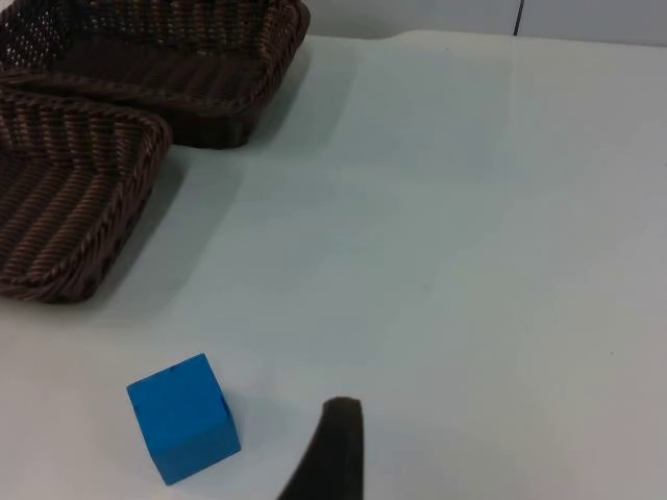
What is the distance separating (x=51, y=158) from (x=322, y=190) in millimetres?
240

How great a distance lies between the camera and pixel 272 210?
1.783 ft

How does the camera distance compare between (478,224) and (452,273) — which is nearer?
(452,273)

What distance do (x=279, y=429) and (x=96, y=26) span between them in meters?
0.51

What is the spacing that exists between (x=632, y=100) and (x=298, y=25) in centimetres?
33.5

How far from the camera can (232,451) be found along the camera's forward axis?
0.40 meters

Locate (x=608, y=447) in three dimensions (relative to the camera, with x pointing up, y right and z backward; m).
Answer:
(-0.113, 0.174, -0.404)

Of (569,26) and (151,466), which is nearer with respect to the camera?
(151,466)

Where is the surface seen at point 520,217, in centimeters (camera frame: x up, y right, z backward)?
(4.3, 15.8, -53.4)

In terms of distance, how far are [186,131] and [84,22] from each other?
0.23 metres

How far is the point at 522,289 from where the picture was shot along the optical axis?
485 millimetres

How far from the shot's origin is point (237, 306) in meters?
0.48

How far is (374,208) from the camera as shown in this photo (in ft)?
1.78

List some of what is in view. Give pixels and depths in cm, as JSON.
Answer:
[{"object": "blue cube", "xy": [184, 418], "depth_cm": 37.0}]

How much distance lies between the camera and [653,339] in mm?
455

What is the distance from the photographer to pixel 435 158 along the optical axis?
583 millimetres

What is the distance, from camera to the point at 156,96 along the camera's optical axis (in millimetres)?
534
